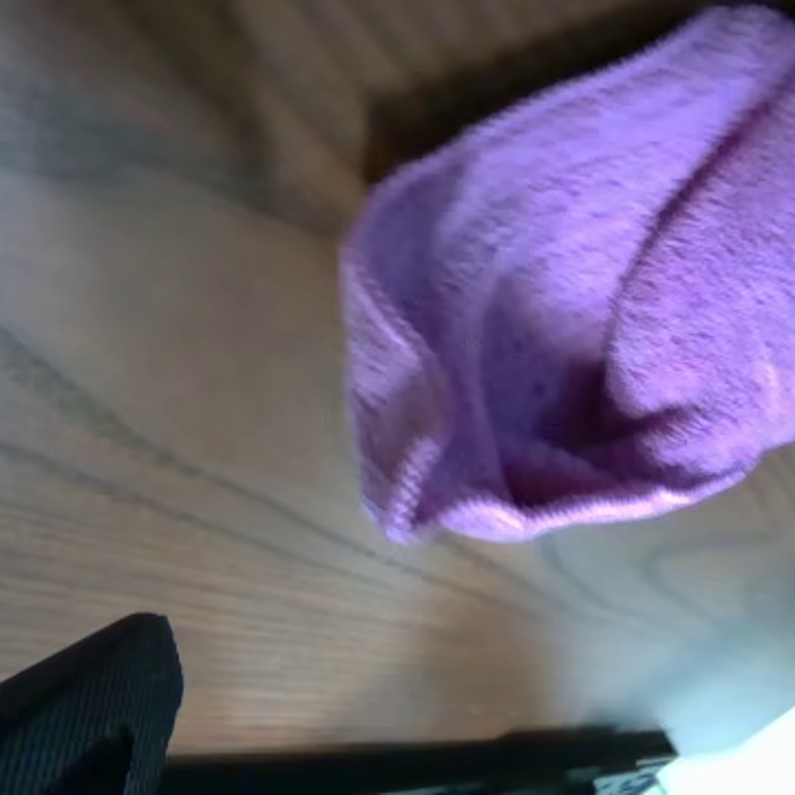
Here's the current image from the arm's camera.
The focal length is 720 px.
Q1. At what distance from the camera does the purple cloth located at [661, 266] appear, in centimeters? A rough figure will do. Number only.
A1. 17

Q2. State the lateral offset of the purple cloth located at [661, 266] with respect to the gripper tips. (in centimeters) A rough figure will do.
A2. right: 4

